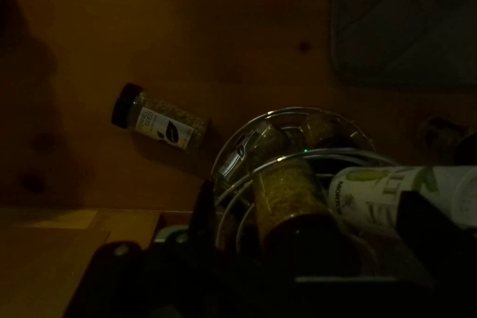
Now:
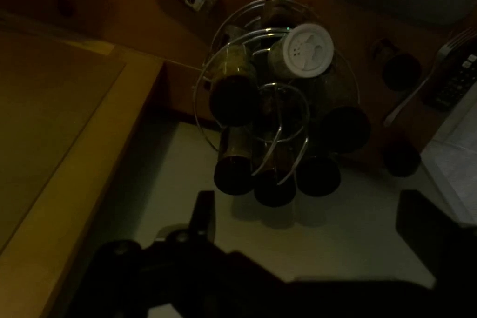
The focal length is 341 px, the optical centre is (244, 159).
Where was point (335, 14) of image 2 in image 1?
[358, 107]
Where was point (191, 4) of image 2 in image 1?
[175, 143]
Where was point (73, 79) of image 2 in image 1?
[33, 280]
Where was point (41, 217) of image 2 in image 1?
out of view
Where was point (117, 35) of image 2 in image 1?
[98, 198]
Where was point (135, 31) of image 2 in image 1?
[119, 188]
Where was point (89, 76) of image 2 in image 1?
[56, 268]
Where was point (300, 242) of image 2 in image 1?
out of view
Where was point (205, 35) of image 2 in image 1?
[204, 171]
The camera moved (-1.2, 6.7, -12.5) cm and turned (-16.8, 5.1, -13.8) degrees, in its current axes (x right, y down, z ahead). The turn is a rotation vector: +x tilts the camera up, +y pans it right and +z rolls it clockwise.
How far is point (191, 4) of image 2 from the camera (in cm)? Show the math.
Same point in image 1: (175, 143)
Lens distortion: small
With the camera's turn undone = (175, 143) rotated by (16.8, -5.1, 13.8) degrees = (156, 16)
Disparity in x = 156 - 191 = -35 px
Pixels from centre = 156 - 244 = -88 px
Depth = (focal length * move right - pixels from centre * move ahead) / disparity = (341 * (-1.2) - (-88) * (-12.5)) / (-35) = (-409.2 - 1100) / (-35) = -1509.2 / (-35) = 43.1 cm
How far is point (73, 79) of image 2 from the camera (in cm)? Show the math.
Same point in image 1: (33, 280)
Lens distortion: small
With the camera's turn undone = (33, 280) rotated by (16.8, -5.1, 13.8) degrees = (-14, 123)
Disparity in x = -14 - 73 = -87 px
Pixels from centre = -14 - 244 = -258 px
Depth = (focal length * move right - pixels from centre * move ahead) / disparity = (341 * (-1.2) - (-258) * (-12.5)) / (-87) = (-409.2 - 3225) / (-87) = -3634.2 / (-87) = 41.8 cm
